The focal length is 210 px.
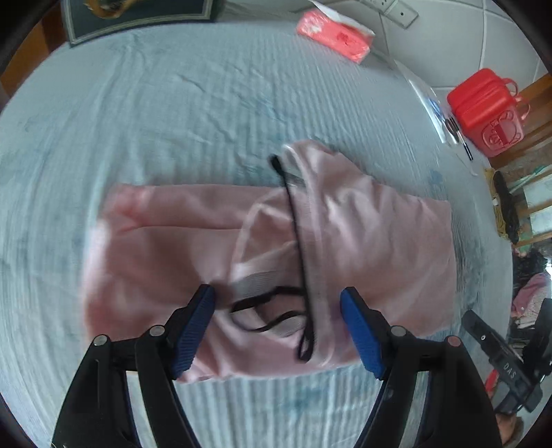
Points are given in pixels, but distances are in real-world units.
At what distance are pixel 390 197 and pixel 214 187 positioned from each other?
141 millimetres

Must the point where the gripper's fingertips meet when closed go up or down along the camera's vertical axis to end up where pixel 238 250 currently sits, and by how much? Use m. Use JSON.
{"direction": "up", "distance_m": 0.023}

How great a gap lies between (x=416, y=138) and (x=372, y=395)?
0.341 metres

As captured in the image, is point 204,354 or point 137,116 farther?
point 137,116

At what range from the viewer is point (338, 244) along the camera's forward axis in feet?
0.446

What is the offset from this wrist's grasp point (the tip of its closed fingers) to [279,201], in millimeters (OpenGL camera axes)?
(4, 54, -8)

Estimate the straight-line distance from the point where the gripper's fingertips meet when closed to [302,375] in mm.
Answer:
78

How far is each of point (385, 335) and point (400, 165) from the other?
0.216 meters

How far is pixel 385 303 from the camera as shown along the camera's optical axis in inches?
5.29

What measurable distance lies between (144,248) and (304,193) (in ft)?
0.355

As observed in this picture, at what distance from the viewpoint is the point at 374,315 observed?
0.083 metres

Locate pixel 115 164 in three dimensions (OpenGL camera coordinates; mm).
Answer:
(-124, 51, -126)

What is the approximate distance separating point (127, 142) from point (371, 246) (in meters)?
0.208

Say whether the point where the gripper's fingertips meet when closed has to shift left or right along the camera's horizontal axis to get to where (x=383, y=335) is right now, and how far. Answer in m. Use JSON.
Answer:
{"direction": "right", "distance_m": 0.044}

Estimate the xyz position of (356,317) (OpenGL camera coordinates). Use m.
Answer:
(0.039, -0.042, -0.090)

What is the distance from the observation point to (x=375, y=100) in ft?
0.778

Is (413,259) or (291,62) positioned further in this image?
(291,62)

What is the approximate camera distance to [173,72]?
15.8cm

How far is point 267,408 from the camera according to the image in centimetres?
11.7

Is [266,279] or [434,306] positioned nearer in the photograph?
[266,279]

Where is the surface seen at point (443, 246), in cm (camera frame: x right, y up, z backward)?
(17.5, -1.7, -16.7)

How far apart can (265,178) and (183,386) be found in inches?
6.52

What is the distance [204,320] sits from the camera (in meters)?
0.093

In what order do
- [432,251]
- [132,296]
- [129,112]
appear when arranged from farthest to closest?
[432,251], [129,112], [132,296]

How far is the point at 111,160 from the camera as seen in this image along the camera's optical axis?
0.412 feet

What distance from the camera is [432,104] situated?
0.315m

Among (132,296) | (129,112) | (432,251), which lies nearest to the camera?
(132,296)
